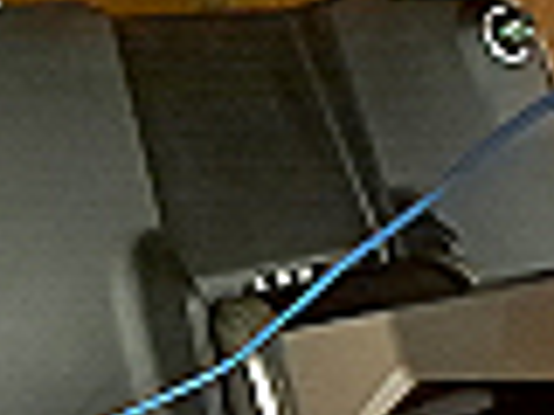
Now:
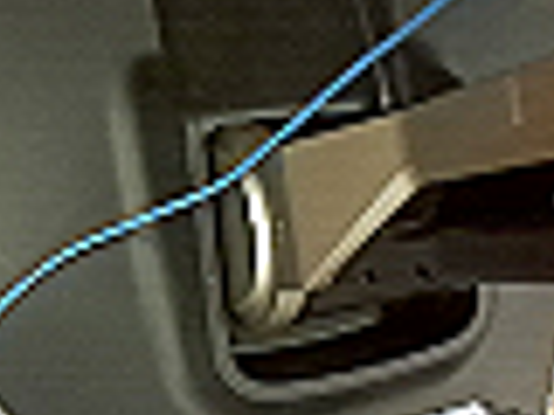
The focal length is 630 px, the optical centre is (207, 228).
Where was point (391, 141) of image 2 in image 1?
[384, 340]
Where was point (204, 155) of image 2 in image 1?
[208, 332]
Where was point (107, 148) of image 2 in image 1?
[113, 326]
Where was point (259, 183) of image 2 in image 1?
[264, 364]
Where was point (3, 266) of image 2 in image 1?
out of view
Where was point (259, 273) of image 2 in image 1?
out of view
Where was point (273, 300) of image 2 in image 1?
out of view
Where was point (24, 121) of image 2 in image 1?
[32, 307]
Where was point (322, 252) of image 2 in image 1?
out of view
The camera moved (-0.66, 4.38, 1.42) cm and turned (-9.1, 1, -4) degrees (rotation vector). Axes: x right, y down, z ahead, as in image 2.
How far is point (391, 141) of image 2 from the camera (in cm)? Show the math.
In image 1: (384, 340)
Lens distortion: small
Without the rotation = (384, 340) rotated by (9.1, -1, 4) degrees = (365, 250)
Disparity in y = 250 - 141 = 109 px
Pixels from centre = 250 - 228 = 22 px
Depth = (focal length · move down - pixels from centre · move ahead) / disparity = (630 · 4.38 - 22 · 1.42) / 109 = (2759.4 - 31.24) / 109 = 2728.16 / 109 = 25.0 cm
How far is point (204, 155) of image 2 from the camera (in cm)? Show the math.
In image 1: (208, 332)
Lens distortion: small
Without the rotation = (208, 332) rotated by (9.1, -1, 4) degrees = (193, 231)
Disparity in y = 231 - 155 = 76 px
Pixels from centre = 231 - 228 = 3 px
Depth = (focal length · move down - pixels from centre · move ahead) / disparity = (630 · 4.38 - 3 · 1.42) / 76 = (2759.4 - 4.26) / 76 = 2755.14 / 76 = 36.3 cm
